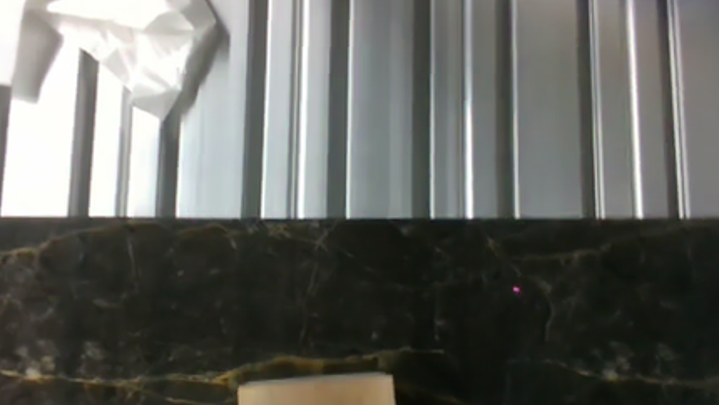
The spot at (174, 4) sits 0.348 m from the camera.
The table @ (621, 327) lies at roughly 0.351 m from the camera.
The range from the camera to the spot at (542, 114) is 0.372 m.
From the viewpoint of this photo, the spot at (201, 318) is 0.340 m away.
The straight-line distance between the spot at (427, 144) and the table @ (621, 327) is 0.123 m.
